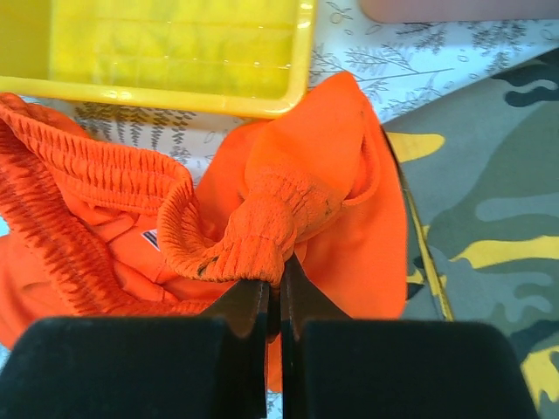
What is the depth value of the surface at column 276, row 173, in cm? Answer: Somewhere near 14.2 centimeters.
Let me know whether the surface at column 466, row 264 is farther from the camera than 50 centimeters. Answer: no
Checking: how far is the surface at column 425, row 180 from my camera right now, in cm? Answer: Roughly 22.6 centimeters from the viewpoint.
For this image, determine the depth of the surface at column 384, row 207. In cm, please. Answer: 20.9 centimeters from the camera.
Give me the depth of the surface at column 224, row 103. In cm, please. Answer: About 21.9 centimeters.
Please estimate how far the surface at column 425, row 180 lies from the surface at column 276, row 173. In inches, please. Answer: Best guess: 5.1 inches.
